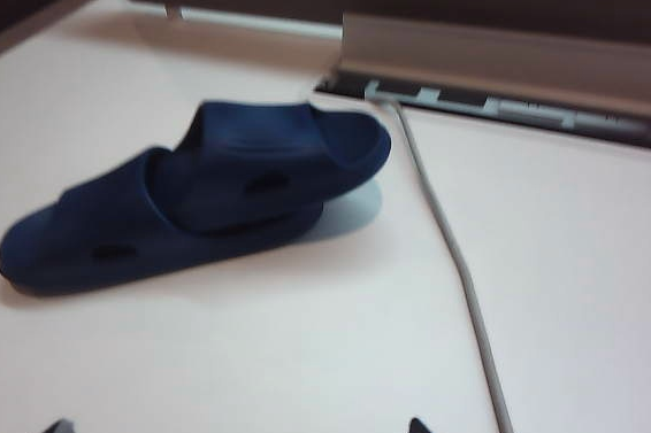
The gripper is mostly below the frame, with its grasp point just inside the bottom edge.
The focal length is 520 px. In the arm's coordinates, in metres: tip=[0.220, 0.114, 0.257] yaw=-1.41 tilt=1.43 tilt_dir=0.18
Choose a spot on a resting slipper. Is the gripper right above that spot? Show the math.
Resting slipper: at (117, 226)
Spot straight below the gripper: below the image
Offset right in the image ≈ -0.151 m
Offset up in the image ≈ 0.268 m
Image right, in the arm's axes = (cos(yaw), sin(yaw)) = (cos(-1.41), sin(-1.41)) = (0.160, -0.987)
Image up, in the arm's axes = (-sin(yaw), cos(yaw)) = (0.987, 0.160)
Move = offset right × image right + offset up × image up = -0.151 × (0.160, -0.987) + 0.268 × (0.987, 0.160) = (0.240, 0.192) m
New position = tip + move = (0.220, 0.114) + (0.240, 0.192) = (0.460, 0.306) m
Length of the move = √(0.240² + 0.192²) = 0.307 m
Lined up (within 0.02 m)? 0.307 ≥ 0.02, so no
